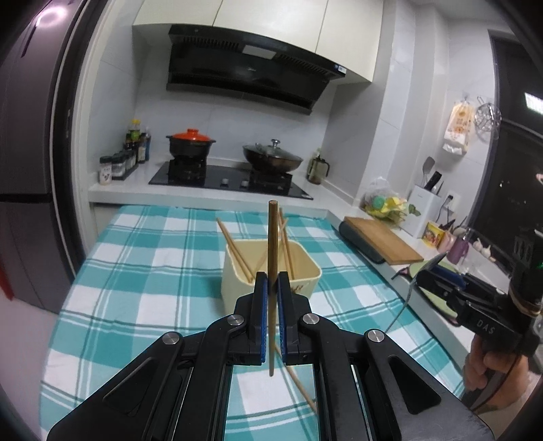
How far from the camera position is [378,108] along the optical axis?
2.826 ft

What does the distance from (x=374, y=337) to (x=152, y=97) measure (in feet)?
4.493

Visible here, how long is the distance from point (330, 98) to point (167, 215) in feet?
4.212

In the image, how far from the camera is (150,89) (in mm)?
886

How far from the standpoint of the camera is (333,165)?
1255mm

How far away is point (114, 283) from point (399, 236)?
106.2 cm

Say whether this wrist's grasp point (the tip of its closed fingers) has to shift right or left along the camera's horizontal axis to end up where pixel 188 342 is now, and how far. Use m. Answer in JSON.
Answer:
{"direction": "left", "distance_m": 0.032}

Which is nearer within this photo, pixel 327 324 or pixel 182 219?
pixel 327 324

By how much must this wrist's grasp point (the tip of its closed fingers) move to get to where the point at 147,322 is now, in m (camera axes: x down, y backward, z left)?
(0.144, -0.177, 0.224)

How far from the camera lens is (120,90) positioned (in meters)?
0.631

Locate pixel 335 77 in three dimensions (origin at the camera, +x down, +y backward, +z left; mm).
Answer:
(-805, -902, -359)

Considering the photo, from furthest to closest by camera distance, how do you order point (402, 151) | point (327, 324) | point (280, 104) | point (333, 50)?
point (280, 104), point (402, 151), point (333, 50), point (327, 324)

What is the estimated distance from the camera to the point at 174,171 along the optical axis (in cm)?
86.3

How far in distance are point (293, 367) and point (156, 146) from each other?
127.9 cm

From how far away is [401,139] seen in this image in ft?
3.058

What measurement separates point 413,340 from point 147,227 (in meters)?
0.816

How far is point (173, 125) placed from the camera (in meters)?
1.049

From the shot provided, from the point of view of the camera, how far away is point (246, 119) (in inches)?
45.88

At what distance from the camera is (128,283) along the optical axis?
0.368 metres

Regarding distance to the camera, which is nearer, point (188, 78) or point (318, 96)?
point (188, 78)

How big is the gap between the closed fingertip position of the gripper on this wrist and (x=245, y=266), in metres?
0.274

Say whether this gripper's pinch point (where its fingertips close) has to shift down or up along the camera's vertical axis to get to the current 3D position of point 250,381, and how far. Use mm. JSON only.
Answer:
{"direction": "down", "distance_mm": 214}

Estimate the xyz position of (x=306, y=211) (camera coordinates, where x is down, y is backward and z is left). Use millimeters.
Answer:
(-57, -894, -159)

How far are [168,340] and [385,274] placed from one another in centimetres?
67.1

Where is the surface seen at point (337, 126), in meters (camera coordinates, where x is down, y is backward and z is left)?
(-0.633, -1.200, -0.440)

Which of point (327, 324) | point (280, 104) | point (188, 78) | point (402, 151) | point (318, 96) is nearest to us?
point (327, 324)

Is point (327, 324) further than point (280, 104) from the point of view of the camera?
No
